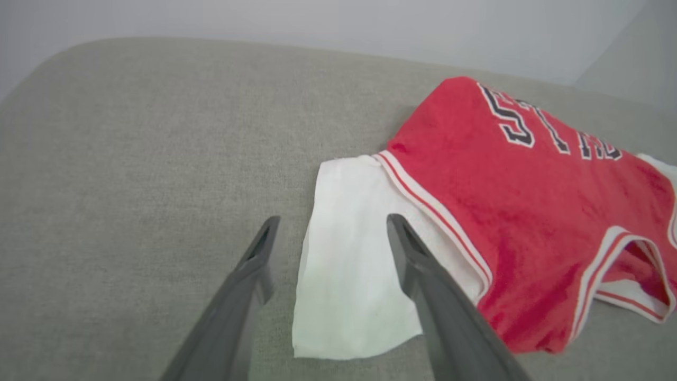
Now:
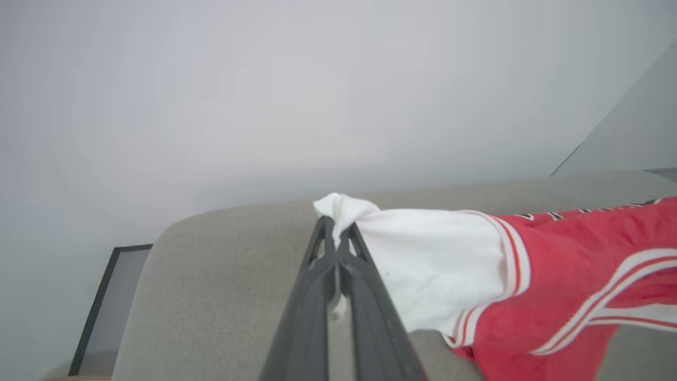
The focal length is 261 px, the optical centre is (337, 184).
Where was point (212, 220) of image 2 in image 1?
[141, 44]
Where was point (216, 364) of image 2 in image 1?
[119, 189]
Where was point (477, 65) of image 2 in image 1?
out of view
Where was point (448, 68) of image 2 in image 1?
out of view
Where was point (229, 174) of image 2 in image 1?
[175, 21]
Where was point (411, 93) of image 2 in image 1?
out of view
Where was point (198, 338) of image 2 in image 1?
[95, 159]
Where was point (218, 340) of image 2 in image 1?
[128, 161]
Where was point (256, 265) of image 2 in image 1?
[201, 85]
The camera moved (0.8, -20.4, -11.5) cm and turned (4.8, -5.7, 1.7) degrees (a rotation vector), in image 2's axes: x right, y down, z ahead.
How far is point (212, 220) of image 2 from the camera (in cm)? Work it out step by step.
In image 1: (141, 44)
Lens distortion: too large to triangulate
Estimated depth ~ 46.1 cm
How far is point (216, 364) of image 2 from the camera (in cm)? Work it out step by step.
In image 1: (119, 189)
Lens distortion: small
Without the rotation = (119, 189) rotated by (-4.8, 5.7, -1.7) degrees = (159, 215)
Disparity in y = 215 - 364 = -149 px
Pixels from centre = 215 - 184 = 31 px
Depth = (focal length * move down - pixels from centre * move ahead) / disparity = (261 * (-20.4) - 31 * (-11.5)) / (-149) = (-5324.4 - (-356.5)) / (-149) = -4967.9 / (-149) = 33.3 cm
